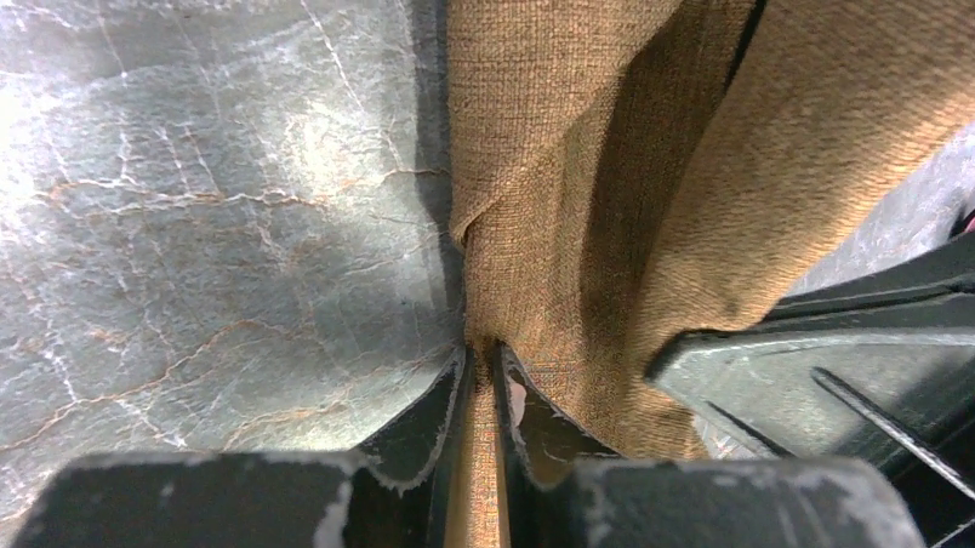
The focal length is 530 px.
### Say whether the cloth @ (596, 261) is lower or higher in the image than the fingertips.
Higher.

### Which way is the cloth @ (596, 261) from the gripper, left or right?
right

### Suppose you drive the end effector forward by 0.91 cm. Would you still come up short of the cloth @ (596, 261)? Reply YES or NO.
YES.

